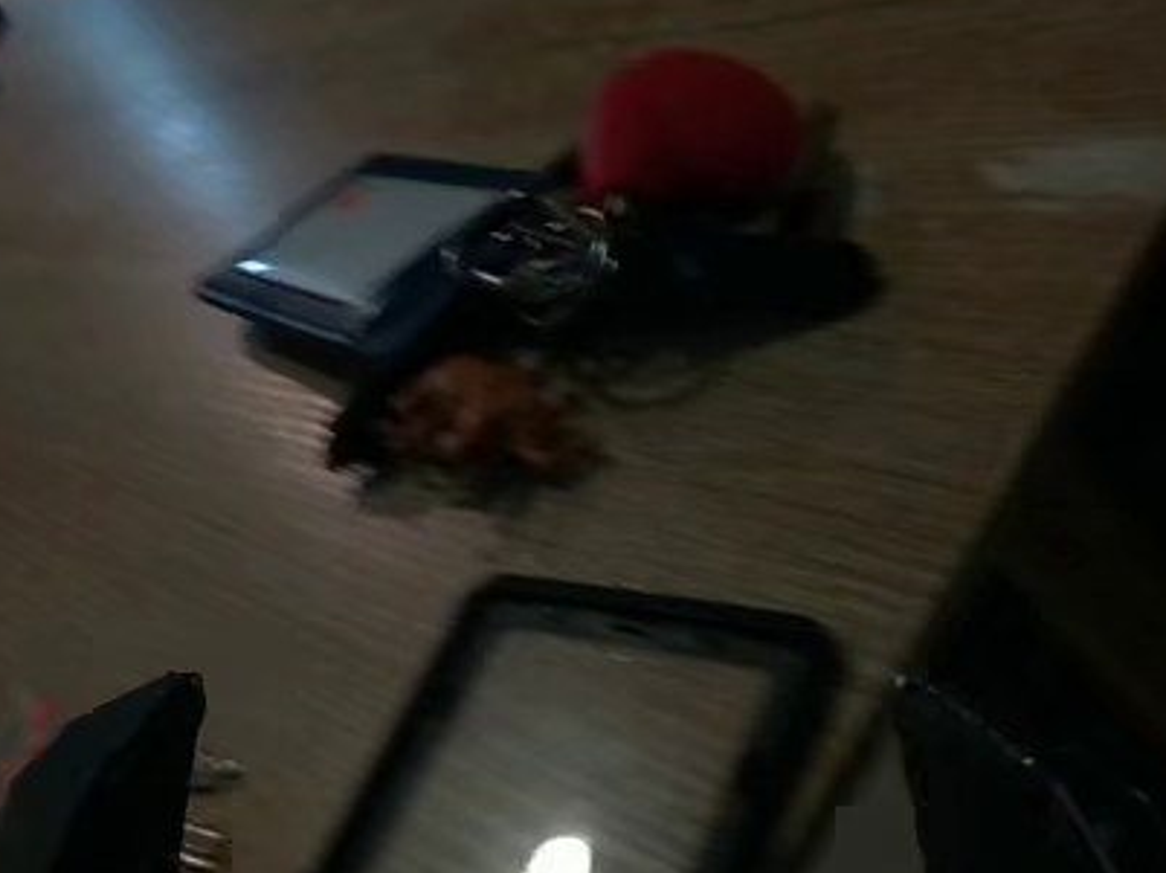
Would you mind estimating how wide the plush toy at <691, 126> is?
1.7 inches
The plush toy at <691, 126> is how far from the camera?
8.7 inches
